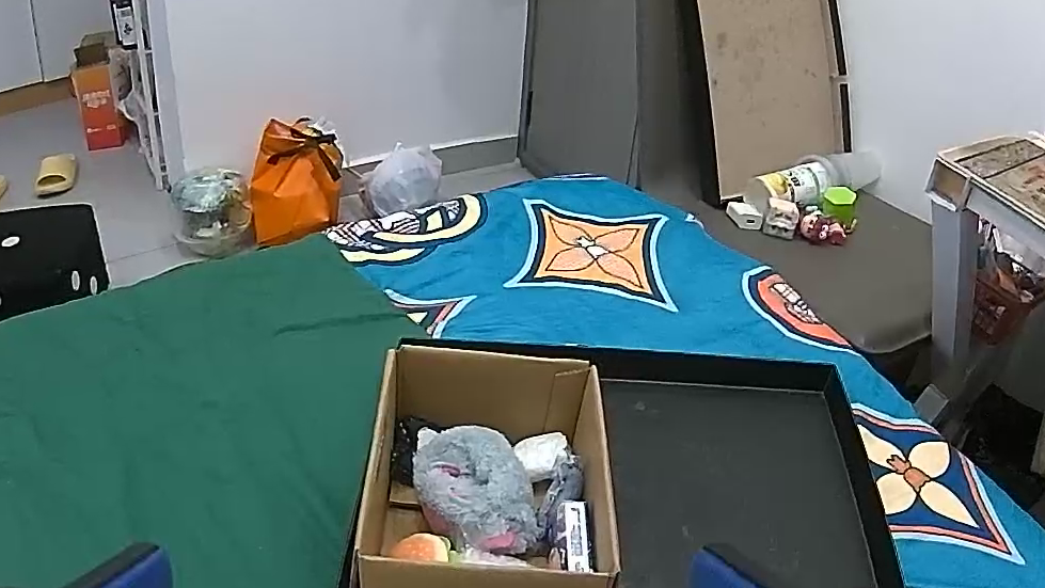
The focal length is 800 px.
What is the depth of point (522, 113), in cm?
201.4
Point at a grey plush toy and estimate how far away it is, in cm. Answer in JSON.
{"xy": [470, 479], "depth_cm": 51.8}
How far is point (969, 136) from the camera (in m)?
0.923
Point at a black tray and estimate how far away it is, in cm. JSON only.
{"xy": [737, 450], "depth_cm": 61.9}
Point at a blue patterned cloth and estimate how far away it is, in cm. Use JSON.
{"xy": [588, 263], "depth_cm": 84.9}
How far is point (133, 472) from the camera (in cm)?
60.9
